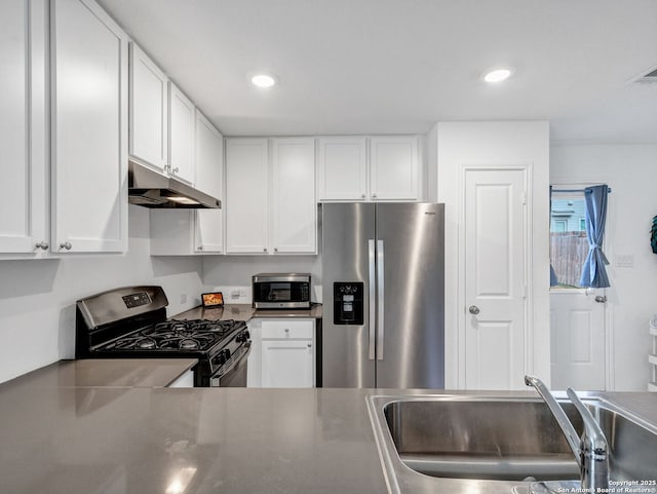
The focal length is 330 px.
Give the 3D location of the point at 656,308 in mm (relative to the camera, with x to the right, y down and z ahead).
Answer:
(3137, 589, 3180)

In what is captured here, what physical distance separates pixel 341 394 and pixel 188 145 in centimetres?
192

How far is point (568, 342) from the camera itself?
322cm

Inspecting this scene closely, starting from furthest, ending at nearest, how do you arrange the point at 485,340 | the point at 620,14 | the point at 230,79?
the point at 485,340 → the point at 230,79 → the point at 620,14

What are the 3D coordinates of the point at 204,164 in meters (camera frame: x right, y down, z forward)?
(-0.95, -0.63, 2.56)

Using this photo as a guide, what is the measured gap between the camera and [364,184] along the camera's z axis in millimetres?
2977

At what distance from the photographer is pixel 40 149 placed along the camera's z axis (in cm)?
105

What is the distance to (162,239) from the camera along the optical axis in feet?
7.80

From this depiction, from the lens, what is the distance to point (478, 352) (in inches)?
103

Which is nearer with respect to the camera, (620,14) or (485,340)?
(620,14)

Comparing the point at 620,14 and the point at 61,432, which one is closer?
the point at 61,432

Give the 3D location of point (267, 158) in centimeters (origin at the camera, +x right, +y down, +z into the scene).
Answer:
(-56, -80, 303)

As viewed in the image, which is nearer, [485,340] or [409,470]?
[409,470]

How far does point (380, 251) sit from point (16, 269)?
6.53 ft

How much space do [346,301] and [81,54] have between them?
2001 mm

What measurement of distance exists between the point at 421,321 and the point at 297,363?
1034 millimetres

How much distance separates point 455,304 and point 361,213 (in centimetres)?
104

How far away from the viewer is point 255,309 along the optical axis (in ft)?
9.73

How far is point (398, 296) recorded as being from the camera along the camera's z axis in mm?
2477

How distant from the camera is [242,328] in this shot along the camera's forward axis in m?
2.26

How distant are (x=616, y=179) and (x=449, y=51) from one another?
2.70 m

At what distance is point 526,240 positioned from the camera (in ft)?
8.57

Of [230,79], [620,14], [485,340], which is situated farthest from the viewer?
[485,340]
